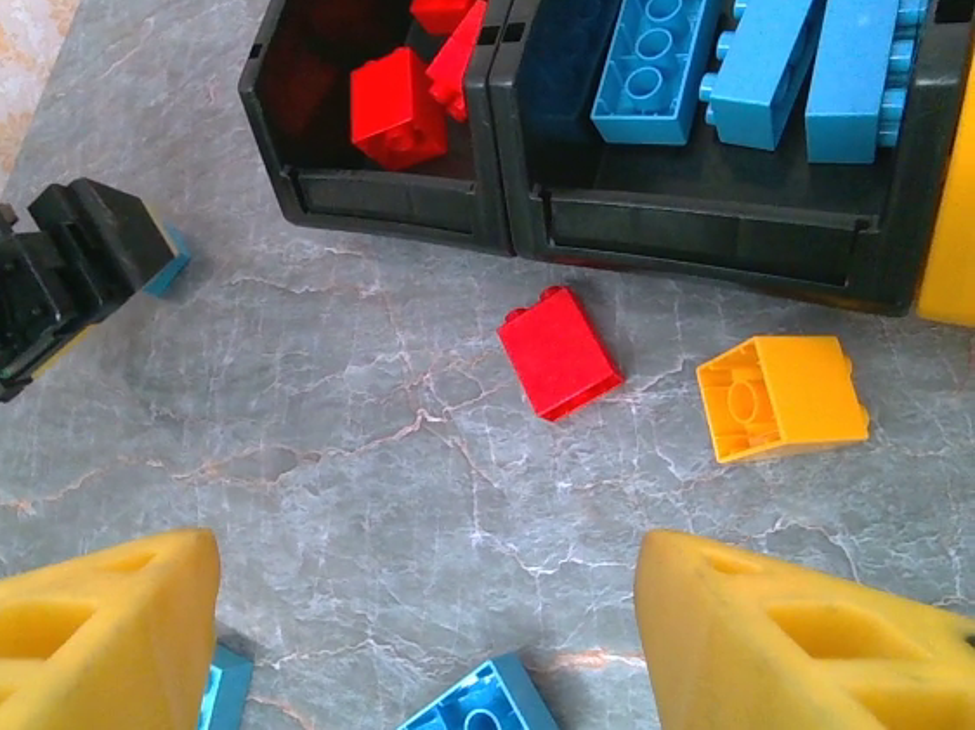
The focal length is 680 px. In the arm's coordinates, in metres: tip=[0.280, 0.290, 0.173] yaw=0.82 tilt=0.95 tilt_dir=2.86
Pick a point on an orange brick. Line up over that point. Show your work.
Orange brick: at (781, 397)
Spot straight below the gripper: (686, 562)
Offset right in the picture ≈ 0.038 m
Offset up in the picture ≈ 0.043 m
Picture right, in the arm's axes = (cos(yaw), sin(yaw)) = (cos(0.82), sin(0.82)) = (0.682, 0.731)
Picture up, in the arm's axes = (-sin(yaw), cos(yaw)) = (-0.731, 0.682)
Move = offset right × picture right + offset up × picture up = 0.038 × (0.682, 0.731) + 0.043 × (-0.731, 0.682) = (-0.006, 0.057) m
New position = tip + move = (0.280, 0.290) + (-0.006, 0.057) = (0.274, 0.347) m
Distance to move = √((-0.006)² + 0.057²) = 0.057 m
Already lined up (within 0.02 m)? 0.057 ≥ 0.02, so no
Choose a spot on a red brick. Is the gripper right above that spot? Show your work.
Red brick: at (559, 352)
Spot straight below the gripper: (686, 562)
Offset right in the picture ≈ -0.032 m
Offset up in the picture ≈ 0.070 m
Picture right, in the arm's axes = (cos(yaw), sin(yaw)) = (cos(0.82), sin(0.82)) = (0.682, 0.731)
Picture up, in the arm's axes = (-sin(yaw), cos(yaw)) = (-0.731, 0.682)
Move = offset right × picture right + offset up × picture up = -0.032 × (0.682, 0.731) + 0.070 × (-0.731, 0.682) = (-0.073, 0.024) m
New position = tip + move = (0.280, 0.290) + (-0.073, 0.024) = (0.207, 0.314) m
Distance to move = √((-0.073)² + 0.024²) = 0.077 m
Lined up (within 0.02 m)? 0.077 ≥ 0.02, so no
